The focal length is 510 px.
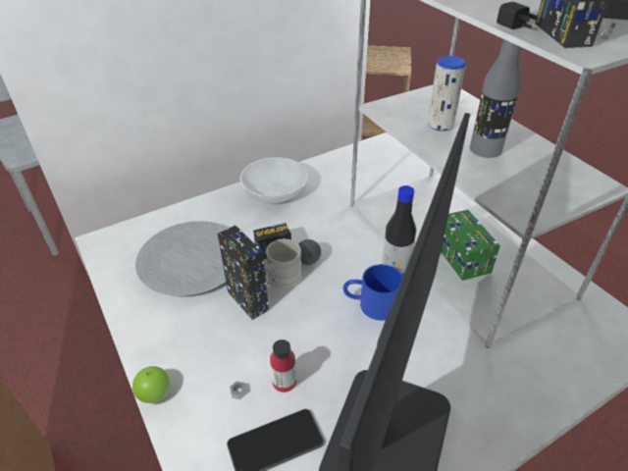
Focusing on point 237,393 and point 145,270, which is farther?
point 145,270

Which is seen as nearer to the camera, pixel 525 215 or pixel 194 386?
pixel 525 215

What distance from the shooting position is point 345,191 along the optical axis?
1.33 metres

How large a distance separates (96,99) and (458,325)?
3.090 feet

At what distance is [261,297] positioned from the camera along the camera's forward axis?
99.4 centimetres

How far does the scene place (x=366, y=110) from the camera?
1084 millimetres

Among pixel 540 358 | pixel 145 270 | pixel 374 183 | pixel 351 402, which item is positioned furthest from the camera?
pixel 374 183

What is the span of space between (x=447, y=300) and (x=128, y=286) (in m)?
0.67

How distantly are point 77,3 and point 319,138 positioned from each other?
30.31 inches

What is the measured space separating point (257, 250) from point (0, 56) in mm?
668

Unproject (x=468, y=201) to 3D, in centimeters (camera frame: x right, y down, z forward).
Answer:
(39.0, -8.5, 129.3)

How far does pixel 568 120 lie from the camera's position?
25.35 inches

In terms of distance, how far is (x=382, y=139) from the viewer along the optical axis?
151.6 cm

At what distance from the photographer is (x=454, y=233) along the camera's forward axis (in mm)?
1071

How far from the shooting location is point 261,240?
1.10 m

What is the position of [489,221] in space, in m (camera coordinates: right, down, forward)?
(0.422, -0.034, 1.235)

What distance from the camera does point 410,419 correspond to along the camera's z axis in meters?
0.85

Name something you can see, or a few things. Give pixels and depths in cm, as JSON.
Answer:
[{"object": "box", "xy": [468, 245], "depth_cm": 104.1}, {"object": "bottle", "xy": [283, 366], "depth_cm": 84.6}, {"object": "can", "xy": [445, 92], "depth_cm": 96.0}]
